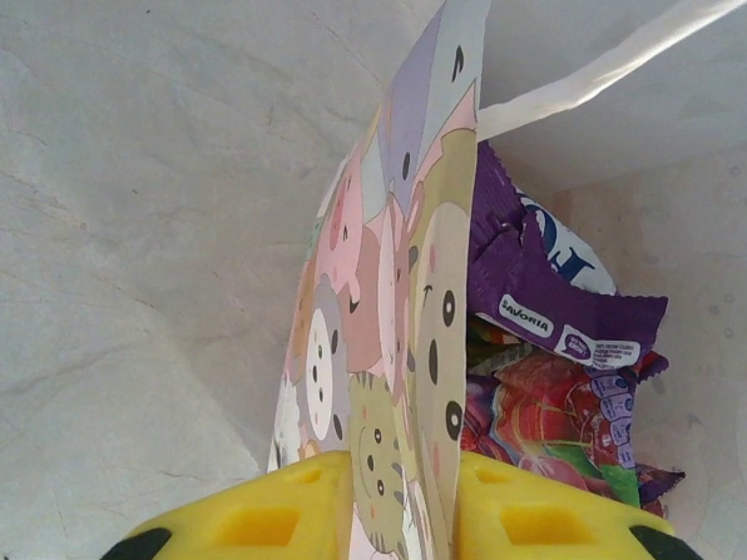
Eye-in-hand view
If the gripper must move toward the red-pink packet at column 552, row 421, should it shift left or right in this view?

right

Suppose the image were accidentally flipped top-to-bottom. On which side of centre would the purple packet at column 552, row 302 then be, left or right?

right

